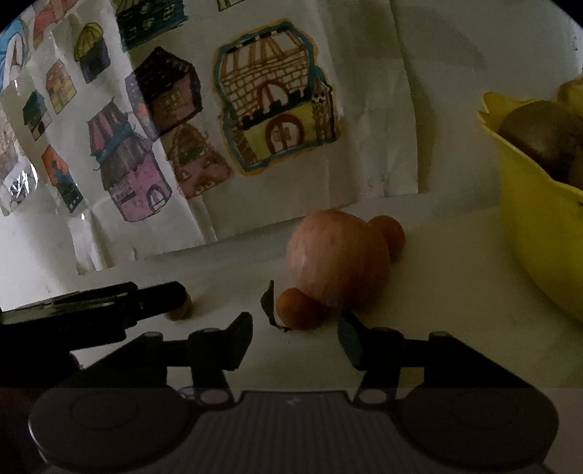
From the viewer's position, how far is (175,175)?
0.638ft

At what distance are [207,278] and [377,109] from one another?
0.689ft

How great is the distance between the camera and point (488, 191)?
0.192m

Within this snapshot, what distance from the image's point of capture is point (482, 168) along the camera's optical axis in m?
0.183

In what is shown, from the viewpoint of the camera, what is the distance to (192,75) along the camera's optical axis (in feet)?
0.495

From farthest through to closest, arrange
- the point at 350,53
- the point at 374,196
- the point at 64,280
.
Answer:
the point at 64,280, the point at 374,196, the point at 350,53

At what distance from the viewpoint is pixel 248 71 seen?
152mm

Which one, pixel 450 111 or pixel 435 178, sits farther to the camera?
pixel 435 178

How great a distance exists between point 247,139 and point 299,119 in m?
0.040

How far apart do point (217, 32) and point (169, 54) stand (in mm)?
38

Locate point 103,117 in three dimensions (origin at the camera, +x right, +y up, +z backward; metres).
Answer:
(-0.162, 0.117, -0.165)

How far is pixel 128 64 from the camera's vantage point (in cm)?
13.7

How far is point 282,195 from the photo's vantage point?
0.687ft

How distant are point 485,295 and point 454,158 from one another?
4.55 inches

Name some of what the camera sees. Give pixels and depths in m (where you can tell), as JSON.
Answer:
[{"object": "yellow bowl", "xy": [532, 233]}, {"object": "apple", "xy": [337, 257], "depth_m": 0.144}, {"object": "small orange fruit", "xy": [296, 308], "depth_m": 0.165}, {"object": "brown fruit", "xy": [180, 312]}]

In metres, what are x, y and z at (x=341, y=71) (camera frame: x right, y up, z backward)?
(0.033, 0.124, -0.150)

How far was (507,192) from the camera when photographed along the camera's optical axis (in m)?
0.125

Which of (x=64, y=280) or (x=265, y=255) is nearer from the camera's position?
(x=265, y=255)
